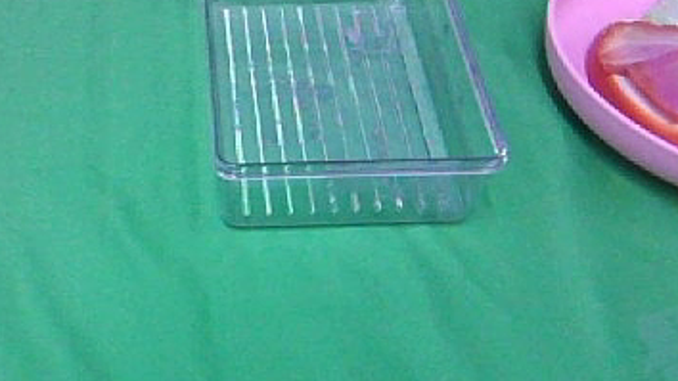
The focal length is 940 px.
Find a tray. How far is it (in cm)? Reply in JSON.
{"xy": [349, 71], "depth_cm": 53.5}
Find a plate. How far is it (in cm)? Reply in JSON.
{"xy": [579, 90], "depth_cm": 48.9}
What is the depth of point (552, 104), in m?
0.521
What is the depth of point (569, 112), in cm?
51.7
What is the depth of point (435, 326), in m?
0.427
